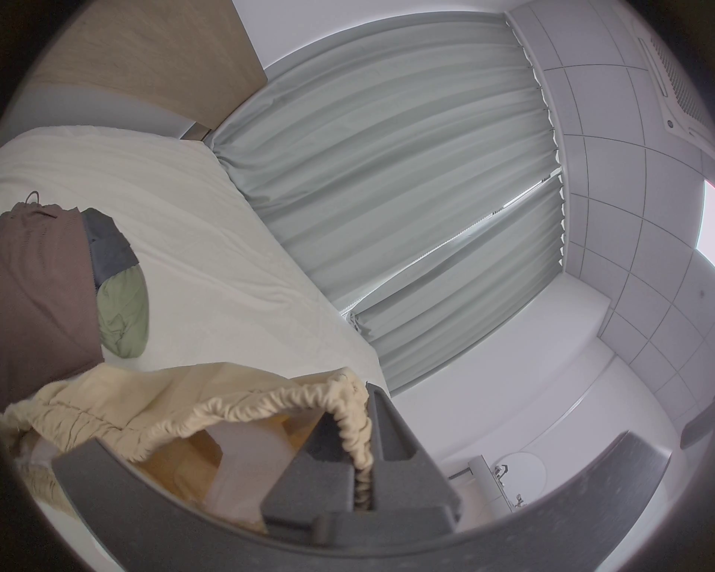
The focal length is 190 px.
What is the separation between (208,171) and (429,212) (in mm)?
1276

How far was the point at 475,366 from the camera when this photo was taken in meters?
1.800

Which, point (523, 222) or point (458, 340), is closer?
point (523, 222)

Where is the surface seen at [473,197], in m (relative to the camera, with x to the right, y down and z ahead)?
(0.837, -0.642, 1.185)

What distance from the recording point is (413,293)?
56.79 inches

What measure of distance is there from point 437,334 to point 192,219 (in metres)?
1.907

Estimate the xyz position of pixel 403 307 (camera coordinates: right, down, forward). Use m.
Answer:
(0.366, 0.169, 1.500)

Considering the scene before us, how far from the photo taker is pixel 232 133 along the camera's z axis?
0.752 metres

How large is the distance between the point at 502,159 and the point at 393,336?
5.604 ft

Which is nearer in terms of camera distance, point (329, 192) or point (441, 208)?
point (329, 192)

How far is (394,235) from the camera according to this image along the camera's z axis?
1232 millimetres

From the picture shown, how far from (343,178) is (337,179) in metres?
0.036

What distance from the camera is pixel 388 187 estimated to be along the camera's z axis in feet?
3.515

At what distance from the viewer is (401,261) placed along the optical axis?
1.333 metres

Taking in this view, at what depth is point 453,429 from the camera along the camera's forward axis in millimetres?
1528

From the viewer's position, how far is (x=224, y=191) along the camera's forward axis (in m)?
0.743

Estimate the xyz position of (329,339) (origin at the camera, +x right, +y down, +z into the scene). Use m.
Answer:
(-0.140, 0.269, 0.964)

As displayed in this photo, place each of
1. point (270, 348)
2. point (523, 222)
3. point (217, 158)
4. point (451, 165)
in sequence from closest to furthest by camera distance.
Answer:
point (270, 348) → point (217, 158) → point (451, 165) → point (523, 222)

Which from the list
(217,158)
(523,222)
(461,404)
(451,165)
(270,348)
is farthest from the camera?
(461,404)

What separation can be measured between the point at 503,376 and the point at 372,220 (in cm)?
198.2

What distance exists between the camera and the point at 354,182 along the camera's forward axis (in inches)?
40.78

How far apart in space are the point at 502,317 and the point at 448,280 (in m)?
1.062

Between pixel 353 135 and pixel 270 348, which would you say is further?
pixel 353 135
